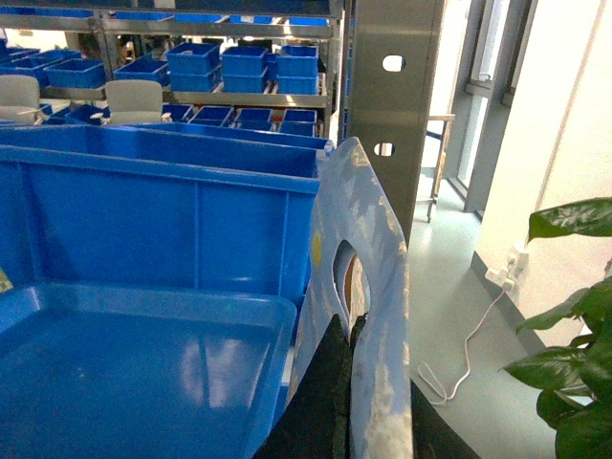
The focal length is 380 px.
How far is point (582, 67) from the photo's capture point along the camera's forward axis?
3.902ft

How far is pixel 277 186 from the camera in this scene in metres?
0.406

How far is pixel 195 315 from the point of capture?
440 mm

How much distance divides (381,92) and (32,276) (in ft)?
1.501

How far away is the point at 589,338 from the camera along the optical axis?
90.9cm

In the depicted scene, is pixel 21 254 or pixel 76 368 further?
pixel 21 254

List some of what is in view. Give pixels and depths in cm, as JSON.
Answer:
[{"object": "green plant", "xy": [598, 308], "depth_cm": 83.0}]

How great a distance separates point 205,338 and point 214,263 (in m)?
0.086

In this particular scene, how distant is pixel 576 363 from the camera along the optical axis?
848 millimetres

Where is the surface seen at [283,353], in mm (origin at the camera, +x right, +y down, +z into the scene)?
(-27, 103, 347)

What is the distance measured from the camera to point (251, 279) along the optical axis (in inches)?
17.67

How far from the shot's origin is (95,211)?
1.393ft

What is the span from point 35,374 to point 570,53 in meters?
1.580

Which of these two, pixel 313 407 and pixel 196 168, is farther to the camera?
pixel 196 168

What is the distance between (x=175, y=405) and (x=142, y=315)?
0.494ft

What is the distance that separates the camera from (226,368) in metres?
0.368

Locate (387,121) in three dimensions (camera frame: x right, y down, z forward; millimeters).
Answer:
(44, -70, 229)

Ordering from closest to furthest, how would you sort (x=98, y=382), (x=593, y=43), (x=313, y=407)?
(x=313, y=407) < (x=98, y=382) < (x=593, y=43)
